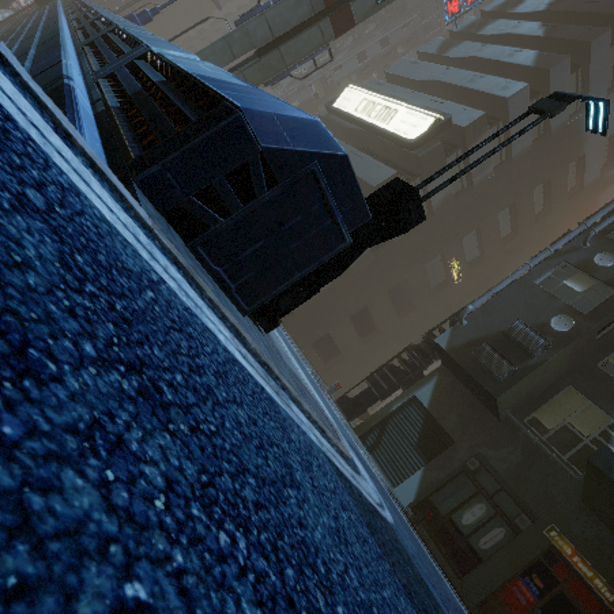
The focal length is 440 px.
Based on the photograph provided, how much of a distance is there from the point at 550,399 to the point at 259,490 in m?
14.2

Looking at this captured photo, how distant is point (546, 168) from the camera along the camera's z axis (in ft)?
90.2

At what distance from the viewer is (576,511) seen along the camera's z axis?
10.9 metres

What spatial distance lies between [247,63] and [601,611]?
70.1ft

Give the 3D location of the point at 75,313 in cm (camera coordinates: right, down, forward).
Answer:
(-60, 2, 119)

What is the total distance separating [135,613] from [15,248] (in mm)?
880

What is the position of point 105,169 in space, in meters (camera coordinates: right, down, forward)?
(-1.30, -0.89, 2.98)

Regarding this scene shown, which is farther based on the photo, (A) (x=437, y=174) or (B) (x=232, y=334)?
(A) (x=437, y=174)

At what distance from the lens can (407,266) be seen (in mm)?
27043

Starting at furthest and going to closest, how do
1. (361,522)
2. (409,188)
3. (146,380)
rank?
(409,188) > (361,522) > (146,380)

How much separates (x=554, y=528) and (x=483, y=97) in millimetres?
23300

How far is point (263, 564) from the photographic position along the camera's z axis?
1208mm

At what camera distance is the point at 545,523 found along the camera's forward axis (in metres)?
11.1

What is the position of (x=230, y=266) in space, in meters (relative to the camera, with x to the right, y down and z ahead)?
(-0.83, -0.45, 4.96)

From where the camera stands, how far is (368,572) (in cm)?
239

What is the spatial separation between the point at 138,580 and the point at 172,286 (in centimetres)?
201

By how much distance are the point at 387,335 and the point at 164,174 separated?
26723 mm

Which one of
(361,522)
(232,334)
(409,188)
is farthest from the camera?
(409,188)

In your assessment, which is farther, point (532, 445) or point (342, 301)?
point (342, 301)

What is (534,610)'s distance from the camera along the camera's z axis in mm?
10118

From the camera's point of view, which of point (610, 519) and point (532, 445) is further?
point (532, 445)

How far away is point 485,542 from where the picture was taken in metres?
11.7

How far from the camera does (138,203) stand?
3.34 meters
